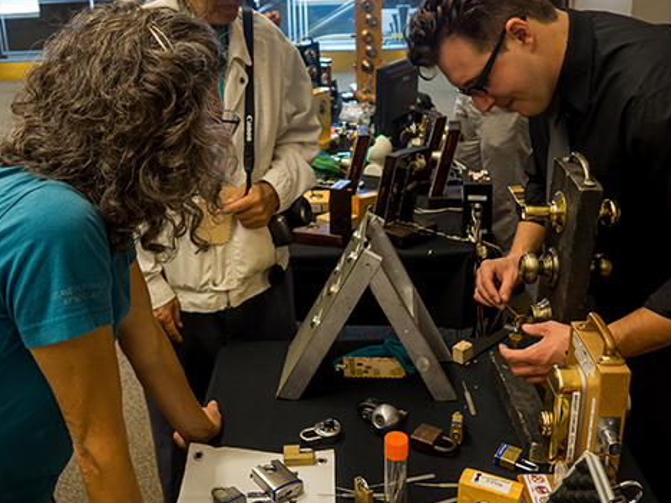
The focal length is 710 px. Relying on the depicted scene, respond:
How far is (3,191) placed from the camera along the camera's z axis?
2.85ft

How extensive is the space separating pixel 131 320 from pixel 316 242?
1.22 metres

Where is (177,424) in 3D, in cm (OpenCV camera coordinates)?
(-30, 33, 135)

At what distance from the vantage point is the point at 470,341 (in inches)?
68.1

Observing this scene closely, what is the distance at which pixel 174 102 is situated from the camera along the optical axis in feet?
2.98

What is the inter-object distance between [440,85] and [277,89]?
5079mm

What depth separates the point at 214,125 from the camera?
1021 mm

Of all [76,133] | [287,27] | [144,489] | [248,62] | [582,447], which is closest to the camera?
[76,133]

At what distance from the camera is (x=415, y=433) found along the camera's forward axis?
136 cm

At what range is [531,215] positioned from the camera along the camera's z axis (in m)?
1.28

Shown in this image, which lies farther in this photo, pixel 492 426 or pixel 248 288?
pixel 248 288

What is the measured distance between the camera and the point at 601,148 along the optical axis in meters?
1.44

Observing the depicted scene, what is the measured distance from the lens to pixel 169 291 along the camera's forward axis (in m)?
1.70

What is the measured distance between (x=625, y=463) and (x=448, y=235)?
1257mm

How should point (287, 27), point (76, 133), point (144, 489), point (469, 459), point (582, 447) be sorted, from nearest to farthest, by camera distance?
point (76, 133) → point (582, 447) → point (469, 459) → point (144, 489) → point (287, 27)

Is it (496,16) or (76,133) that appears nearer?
(76,133)

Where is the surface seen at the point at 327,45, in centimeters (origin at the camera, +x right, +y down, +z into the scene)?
(-8, -209, 706)

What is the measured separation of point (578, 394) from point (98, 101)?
0.77 m

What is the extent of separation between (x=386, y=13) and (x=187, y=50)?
21.2 feet

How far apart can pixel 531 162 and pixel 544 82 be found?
0.39 meters

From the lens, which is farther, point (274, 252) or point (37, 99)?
point (274, 252)

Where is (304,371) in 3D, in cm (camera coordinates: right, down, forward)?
(-7, 25, 150)

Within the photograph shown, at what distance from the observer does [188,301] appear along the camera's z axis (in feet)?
5.78
